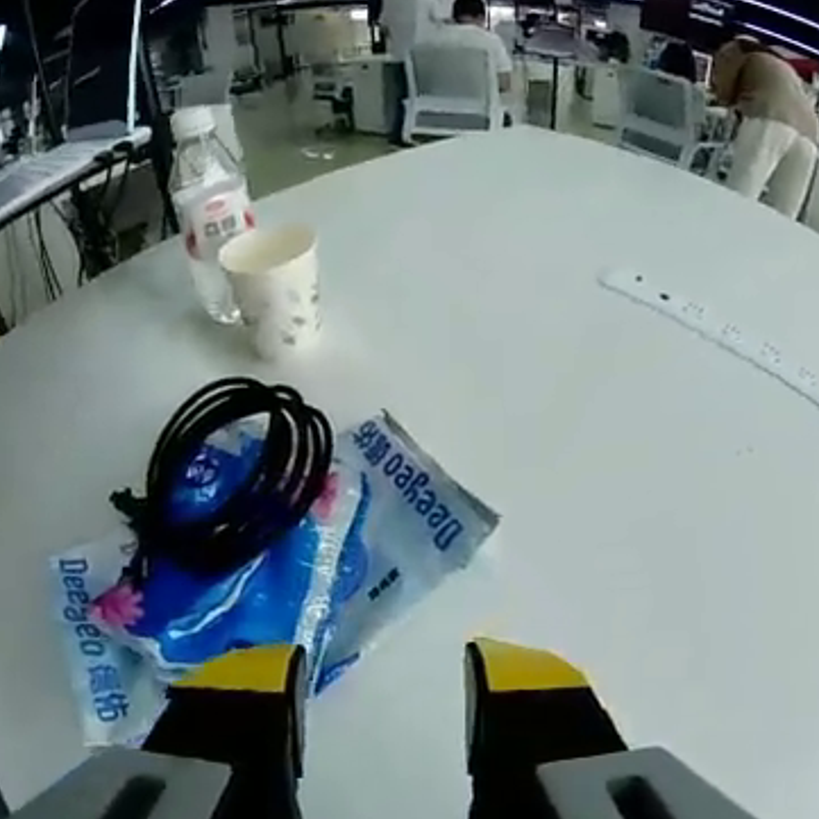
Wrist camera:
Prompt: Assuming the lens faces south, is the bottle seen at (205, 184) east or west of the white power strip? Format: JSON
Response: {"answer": "east"}

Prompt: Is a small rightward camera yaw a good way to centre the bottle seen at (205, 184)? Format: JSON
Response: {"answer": "no"}

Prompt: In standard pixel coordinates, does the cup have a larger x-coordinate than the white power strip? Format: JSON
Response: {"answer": "no"}

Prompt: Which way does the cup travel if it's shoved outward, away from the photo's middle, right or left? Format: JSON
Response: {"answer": "left"}

